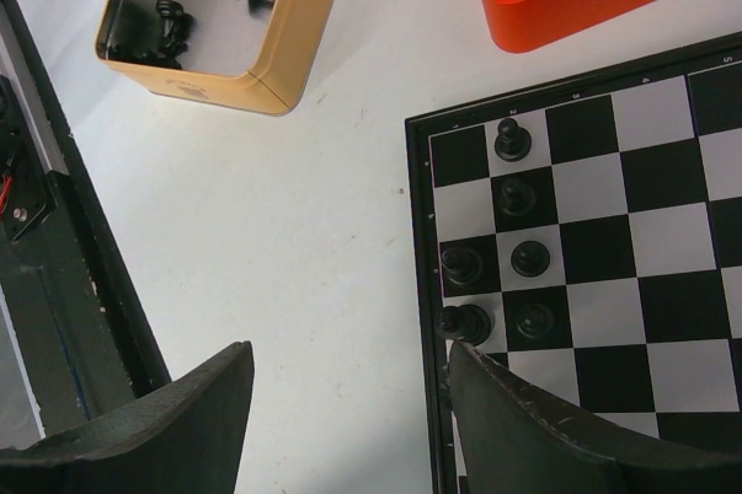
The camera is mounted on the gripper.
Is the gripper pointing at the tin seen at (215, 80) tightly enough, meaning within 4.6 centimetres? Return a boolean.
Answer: False
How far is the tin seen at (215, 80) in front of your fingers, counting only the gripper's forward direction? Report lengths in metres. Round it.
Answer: 0.26
